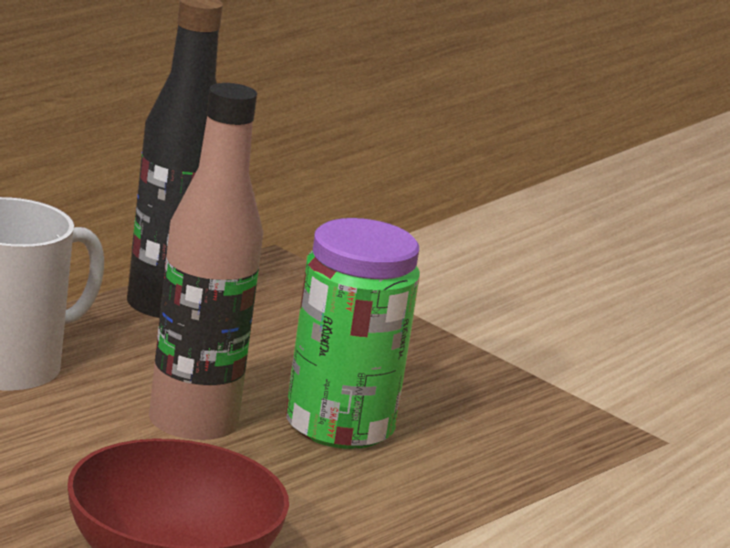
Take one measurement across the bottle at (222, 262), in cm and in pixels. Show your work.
Actual size ≈ 5.9 cm
Edge pixels: (167, 255), (258, 267)
Size in pixels = √((258 - 167)² + (267 - 255)²) = 92 px
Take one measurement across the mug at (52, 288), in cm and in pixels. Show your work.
Actual size ≈ 11.6 cm
Edge pixels: (52, 206), (52, 379)
Size in pixels = 379 - 206 = 173 px
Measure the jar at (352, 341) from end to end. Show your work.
Actual size ≈ 15.1 cm
Edge pixels: (338, 448), (369, 220)
Size in pixels = √((369 - 338)² + (448 - 220)²) = 230 px
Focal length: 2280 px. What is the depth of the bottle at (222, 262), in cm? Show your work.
Distance = focal length × actual size / size in pixels = 2280 × 5.9 / 92 = 146.2 cm
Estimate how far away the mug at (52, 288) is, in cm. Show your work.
Distance = focal length × actual size / size in pixels = 2280 × 11.6 / 173 = 152.9 cm
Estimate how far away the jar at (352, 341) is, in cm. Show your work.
Distance = focal length × actual size / size in pixels = 2280 × 15.1 / 230 = 149.7 cm
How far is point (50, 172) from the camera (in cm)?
364.4
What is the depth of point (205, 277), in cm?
144.2
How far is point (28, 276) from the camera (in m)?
1.486
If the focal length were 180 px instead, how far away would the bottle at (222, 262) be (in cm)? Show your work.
Distance = focal length × actual size / size in pixels = 180 × 5.9 / 92 = 11.5 cm
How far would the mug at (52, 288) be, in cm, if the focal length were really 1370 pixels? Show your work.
Distance = focal length × actual size / size in pixels = 1370 × 11.6 / 173 = 91.9 cm
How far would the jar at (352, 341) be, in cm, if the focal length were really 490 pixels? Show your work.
Distance = focal length × actual size / size in pixels = 490 × 15.1 / 230 = 32.2 cm
